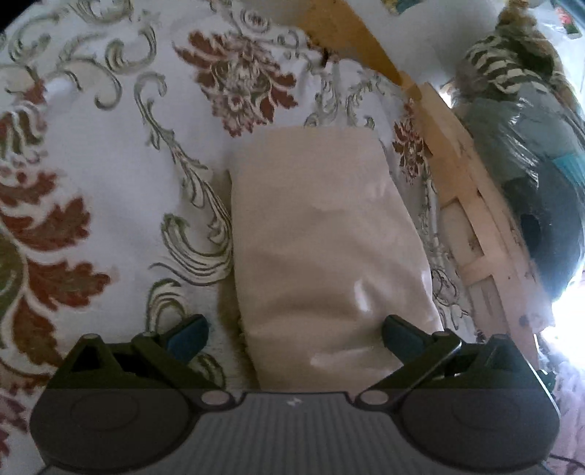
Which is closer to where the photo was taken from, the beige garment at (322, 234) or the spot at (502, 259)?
beige garment at (322, 234)
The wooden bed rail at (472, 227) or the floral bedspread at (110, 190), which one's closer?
floral bedspread
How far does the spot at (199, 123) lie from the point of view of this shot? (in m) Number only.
0.197
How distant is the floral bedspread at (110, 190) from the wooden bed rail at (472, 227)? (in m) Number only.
0.620
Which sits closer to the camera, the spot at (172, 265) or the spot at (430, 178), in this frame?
spot at (172, 265)
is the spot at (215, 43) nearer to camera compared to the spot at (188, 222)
no
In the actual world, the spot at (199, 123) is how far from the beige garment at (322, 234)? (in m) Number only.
0.143
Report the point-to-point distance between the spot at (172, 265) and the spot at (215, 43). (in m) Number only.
0.260
